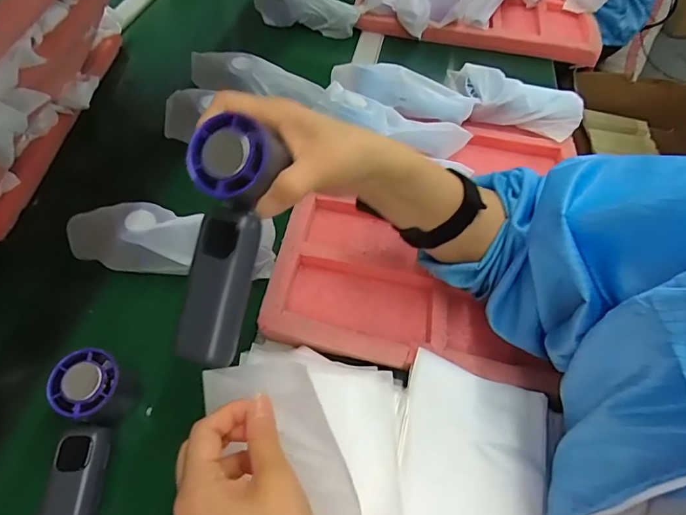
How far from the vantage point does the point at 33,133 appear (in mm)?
559

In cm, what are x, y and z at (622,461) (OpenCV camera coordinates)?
(16.3, 11.9, 27.9)

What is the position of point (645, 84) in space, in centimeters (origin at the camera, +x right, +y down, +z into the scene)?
(86.8, -49.7, 130.4)

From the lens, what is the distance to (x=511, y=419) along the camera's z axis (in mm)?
389

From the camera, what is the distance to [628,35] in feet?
4.328

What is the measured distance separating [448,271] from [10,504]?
0.626 m

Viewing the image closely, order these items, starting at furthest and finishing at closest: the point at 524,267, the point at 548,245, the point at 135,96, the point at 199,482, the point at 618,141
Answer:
1. the point at 618,141
2. the point at 135,96
3. the point at 524,267
4. the point at 548,245
5. the point at 199,482

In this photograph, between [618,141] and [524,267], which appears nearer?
[524,267]

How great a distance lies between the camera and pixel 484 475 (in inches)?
14.13

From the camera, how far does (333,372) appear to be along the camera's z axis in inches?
16.20

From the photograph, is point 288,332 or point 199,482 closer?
point 199,482

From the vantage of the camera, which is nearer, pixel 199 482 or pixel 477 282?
pixel 199 482

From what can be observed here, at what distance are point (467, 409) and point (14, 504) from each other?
595 mm

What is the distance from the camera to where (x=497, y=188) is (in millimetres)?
424

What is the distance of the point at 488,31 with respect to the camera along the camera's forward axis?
77.8 cm

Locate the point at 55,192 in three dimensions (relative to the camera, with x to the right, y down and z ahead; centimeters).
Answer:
(-40.6, -9.3, 63.5)

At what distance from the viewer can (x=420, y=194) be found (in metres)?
0.364

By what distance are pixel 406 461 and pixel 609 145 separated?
1350mm

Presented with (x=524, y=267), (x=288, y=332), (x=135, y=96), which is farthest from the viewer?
(x=135, y=96)

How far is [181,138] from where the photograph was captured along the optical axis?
599mm

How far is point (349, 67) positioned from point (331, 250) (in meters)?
0.272

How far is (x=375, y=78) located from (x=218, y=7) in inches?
33.73

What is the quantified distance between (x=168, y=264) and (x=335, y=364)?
0.197 meters
